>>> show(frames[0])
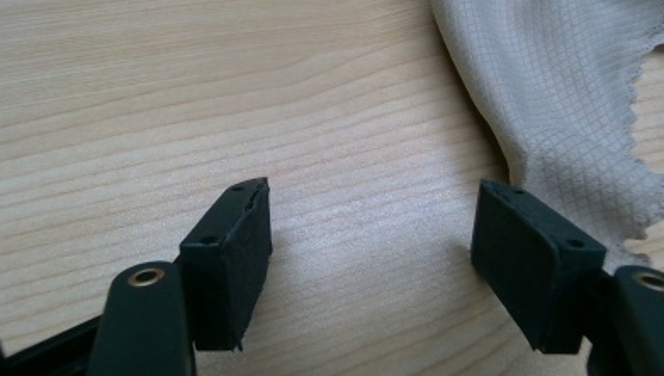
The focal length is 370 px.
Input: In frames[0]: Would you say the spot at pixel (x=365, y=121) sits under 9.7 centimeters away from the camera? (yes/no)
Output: no
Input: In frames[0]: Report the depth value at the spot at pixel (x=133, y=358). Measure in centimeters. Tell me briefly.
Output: The depth is 4.9 centimeters.
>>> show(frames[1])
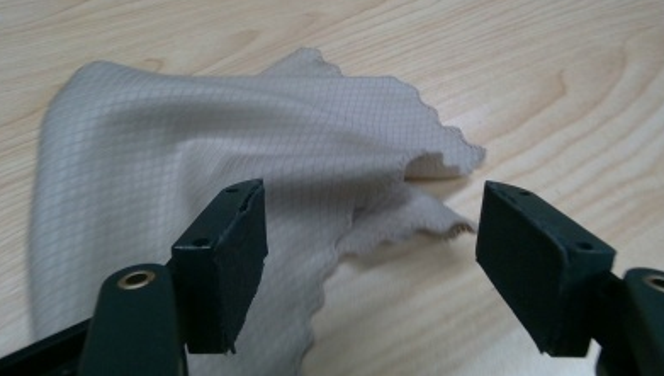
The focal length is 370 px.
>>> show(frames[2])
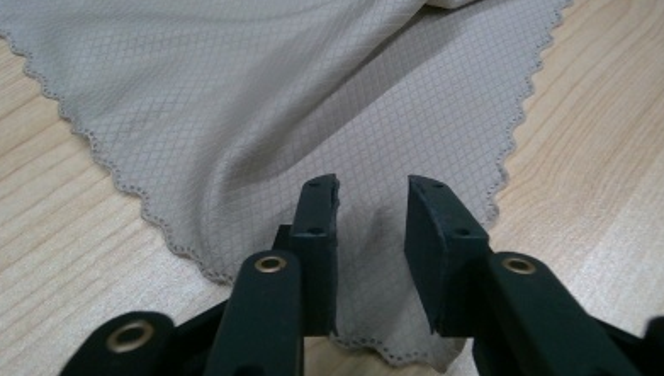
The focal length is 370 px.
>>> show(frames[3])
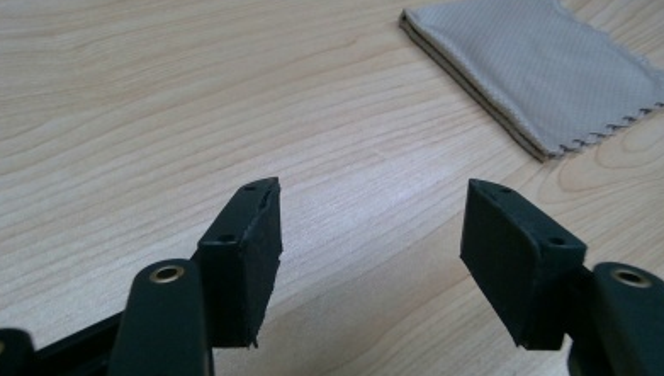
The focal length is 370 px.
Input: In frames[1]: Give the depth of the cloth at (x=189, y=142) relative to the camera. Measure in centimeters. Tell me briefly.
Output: The cloth at (x=189, y=142) sits about 13.6 centimeters away.
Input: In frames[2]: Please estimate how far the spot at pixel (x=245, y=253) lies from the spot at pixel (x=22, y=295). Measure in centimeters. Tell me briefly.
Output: It comes to 6.9 centimeters.
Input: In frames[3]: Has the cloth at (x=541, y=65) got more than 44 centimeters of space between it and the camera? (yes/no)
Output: no
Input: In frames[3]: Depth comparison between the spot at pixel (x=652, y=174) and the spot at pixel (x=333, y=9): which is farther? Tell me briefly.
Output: The spot at pixel (x=333, y=9), I'd say.
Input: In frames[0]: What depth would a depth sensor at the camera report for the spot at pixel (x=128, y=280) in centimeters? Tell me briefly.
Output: It's about 6.3 centimeters away.
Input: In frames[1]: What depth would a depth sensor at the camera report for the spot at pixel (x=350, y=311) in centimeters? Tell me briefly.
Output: 12.7 centimeters, roughly.
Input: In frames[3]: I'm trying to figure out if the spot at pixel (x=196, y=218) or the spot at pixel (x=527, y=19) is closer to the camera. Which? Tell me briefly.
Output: Going with the spot at pixel (x=196, y=218).
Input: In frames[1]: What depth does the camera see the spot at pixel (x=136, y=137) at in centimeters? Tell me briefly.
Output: Somewhere near 12.7 centimeters.
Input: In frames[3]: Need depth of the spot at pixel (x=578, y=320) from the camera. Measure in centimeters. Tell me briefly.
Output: It's about 6.6 centimeters away.
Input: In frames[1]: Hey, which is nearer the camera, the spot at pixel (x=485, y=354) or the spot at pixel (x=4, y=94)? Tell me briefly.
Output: The spot at pixel (x=485, y=354) is closest.
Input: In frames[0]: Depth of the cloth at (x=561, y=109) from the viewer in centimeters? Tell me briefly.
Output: The depth is 13.4 centimeters.
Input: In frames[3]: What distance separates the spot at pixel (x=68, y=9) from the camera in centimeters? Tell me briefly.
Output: Around 20.2 centimeters.
